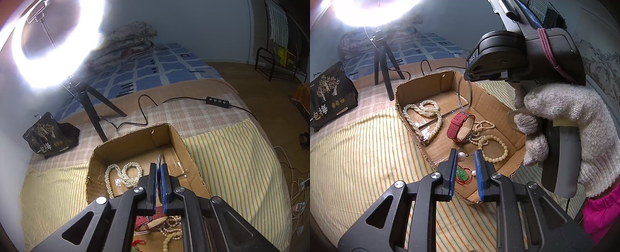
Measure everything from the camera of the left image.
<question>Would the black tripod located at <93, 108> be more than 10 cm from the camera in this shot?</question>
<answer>Yep.</answer>
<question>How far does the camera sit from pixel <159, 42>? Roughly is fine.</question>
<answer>42 in.</answer>
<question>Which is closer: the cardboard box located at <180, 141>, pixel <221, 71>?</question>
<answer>The cardboard box located at <180, 141>.</answer>
